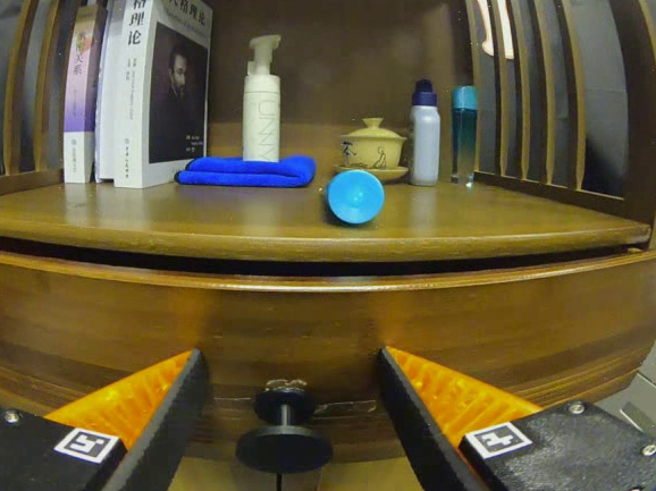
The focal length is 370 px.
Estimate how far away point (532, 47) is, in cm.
33.4
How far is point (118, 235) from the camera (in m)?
0.188
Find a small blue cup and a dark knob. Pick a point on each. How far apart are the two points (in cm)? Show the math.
Small blue cup: at (354, 191), depth ≈ 21.2 cm
Dark knob: at (279, 448), depth ≈ 10.8 cm
Gap in the image plane ≈ 11.9 cm
Depth gap = 21.2 - 10.8 = 10.4 cm
Total distance = sqrt(gap in the image plane^2 + depth gap^2) = sqrt(11.9^2 + 10.4^2) = 15.8 cm
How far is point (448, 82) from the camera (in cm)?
51.2
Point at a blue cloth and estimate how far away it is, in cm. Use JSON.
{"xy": [209, 170], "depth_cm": 38.8}
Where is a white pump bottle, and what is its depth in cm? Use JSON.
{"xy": [263, 85], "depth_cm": 41.5}
